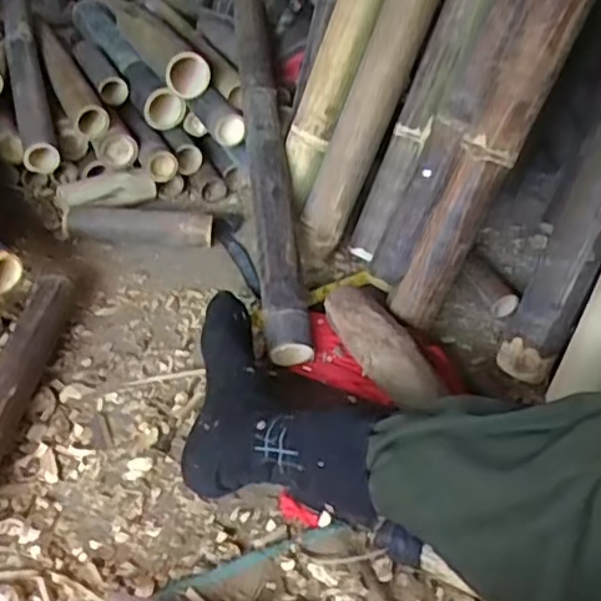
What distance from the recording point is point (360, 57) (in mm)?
955

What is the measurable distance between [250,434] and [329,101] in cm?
52.3

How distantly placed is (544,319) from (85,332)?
56.7 centimetres

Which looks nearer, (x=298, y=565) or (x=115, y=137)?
(x=298, y=565)

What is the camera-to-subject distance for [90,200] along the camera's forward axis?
1113mm

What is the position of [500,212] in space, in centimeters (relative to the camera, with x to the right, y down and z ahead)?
(33.5, -14.8, 120.5)

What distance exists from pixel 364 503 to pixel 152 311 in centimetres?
43.8

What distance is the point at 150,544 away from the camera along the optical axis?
2.265ft

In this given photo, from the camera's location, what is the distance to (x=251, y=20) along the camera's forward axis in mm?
1214

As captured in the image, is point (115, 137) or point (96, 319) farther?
point (115, 137)

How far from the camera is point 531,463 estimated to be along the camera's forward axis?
55.4 centimetres

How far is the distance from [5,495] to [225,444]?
0.23 m

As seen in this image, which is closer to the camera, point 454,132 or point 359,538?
point 359,538

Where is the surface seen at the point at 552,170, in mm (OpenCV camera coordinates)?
(471, -244, 1343)

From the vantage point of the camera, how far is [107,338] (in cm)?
91.5

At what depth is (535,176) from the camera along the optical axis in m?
1.33

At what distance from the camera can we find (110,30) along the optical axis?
1.36 m

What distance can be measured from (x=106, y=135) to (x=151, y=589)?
72.6cm

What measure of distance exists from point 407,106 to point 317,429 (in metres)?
0.57

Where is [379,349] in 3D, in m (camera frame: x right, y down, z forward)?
(0.088, 0.055, 0.806)

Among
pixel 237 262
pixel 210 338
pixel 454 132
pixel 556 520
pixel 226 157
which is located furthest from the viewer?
pixel 226 157

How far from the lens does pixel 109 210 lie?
1.07m

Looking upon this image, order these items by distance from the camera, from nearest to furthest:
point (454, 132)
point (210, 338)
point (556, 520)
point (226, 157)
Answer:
point (556, 520), point (210, 338), point (454, 132), point (226, 157)
